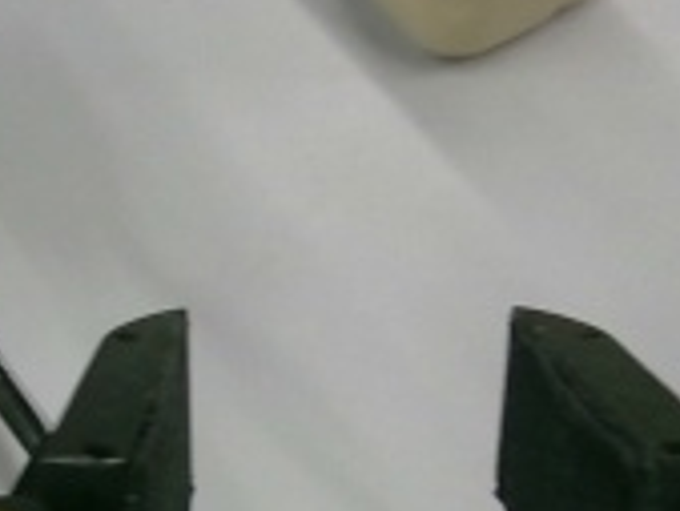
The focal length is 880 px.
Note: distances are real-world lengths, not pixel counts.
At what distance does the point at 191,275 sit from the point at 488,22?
126 mm

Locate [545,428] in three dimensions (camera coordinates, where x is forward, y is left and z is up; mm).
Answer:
(92, -21, -18)

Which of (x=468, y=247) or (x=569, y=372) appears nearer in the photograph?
(x=569, y=372)

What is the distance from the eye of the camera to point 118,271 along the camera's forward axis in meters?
0.270

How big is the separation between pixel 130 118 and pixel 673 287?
18.4 centimetres

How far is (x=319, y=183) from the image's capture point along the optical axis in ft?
0.944

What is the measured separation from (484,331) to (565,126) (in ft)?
0.268

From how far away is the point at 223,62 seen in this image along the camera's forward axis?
0.315 meters

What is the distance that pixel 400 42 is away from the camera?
319 millimetres

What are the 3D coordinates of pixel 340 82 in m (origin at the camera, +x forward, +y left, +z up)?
(0.310, 0.001, 0.059)

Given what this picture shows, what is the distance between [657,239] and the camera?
27.6 centimetres

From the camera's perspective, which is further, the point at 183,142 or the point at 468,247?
the point at 183,142

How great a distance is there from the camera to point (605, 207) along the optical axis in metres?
0.282

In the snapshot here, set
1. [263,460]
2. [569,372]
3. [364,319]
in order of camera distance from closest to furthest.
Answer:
[569,372] < [263,460] < [364,319]

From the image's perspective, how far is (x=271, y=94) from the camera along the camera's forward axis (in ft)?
1.008

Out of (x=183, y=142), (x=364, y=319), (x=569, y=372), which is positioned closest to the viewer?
(x=569, y=372)

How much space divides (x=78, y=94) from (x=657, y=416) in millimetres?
268

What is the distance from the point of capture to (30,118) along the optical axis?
30.2 cm

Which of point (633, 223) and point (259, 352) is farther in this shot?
point (633, 223)

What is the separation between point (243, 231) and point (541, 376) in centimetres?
19.4

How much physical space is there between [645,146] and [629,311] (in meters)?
0.062

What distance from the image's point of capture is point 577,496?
0.084 m

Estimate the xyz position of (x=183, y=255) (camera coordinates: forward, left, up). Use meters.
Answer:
(0.273, 0.050, 0.000)
